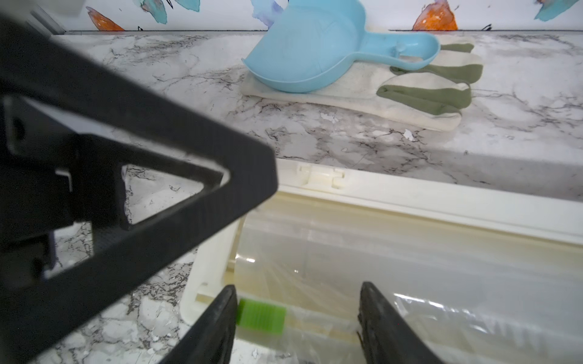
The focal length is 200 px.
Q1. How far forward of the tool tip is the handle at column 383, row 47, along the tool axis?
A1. 18.0cm

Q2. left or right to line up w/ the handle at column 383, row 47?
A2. right

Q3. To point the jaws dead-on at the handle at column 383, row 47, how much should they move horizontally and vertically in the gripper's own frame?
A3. right by 9.0cm and up by 10.9cm

